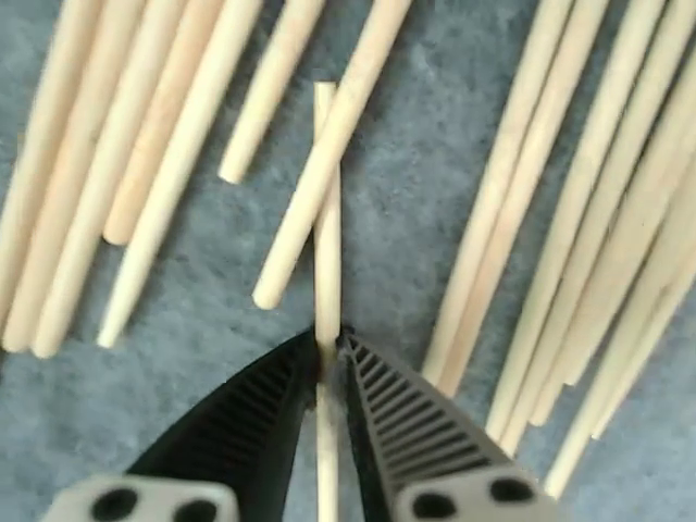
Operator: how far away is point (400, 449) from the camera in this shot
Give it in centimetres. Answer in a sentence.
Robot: Point (400, 449) lies at roughly 8.7 centimetres from the camera.
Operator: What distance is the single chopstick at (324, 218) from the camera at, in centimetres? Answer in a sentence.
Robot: The z-distance from the camera to the single chopstick at (324, 218) is 10.3 centimetres.
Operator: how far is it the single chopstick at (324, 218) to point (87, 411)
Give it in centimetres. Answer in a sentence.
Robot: The direct distance between the single chopstick at (324, 218) and point (87, 411) works out to 7.7 centimetres.
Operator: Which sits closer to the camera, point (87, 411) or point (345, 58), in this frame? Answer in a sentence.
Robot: Comparing how far point (87, 411) and point (345, 58) are from the camera, the nearer is point (345, 58).
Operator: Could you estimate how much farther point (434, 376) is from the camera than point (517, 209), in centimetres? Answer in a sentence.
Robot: The depth of point (434, 376) exceeds that of point (517, 209) by 2.2 centimetres.
